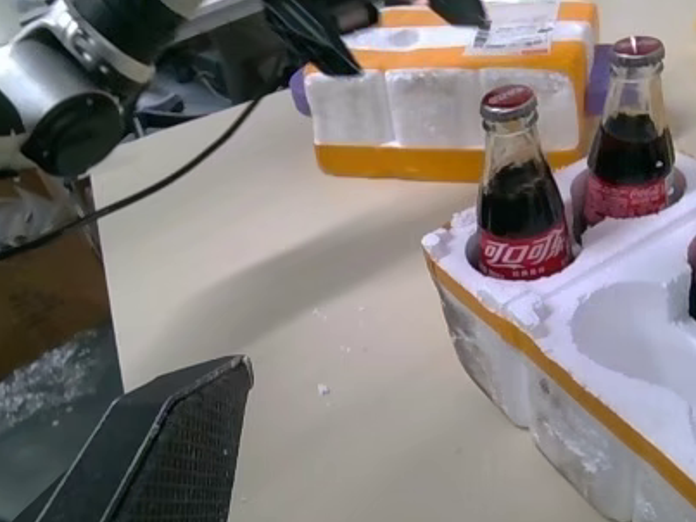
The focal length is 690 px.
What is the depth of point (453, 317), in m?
0.409
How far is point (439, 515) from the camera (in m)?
0.383
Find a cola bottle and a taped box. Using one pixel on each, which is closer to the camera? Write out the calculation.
Cola bottle: at (631, 159), depth ≈ 37.5 cm
Taped box: at (593, 356), depth ≈ 32.8 cm
Compare the depths: 32.8 < 37.5
Answer: taped box
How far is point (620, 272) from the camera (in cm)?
35.7
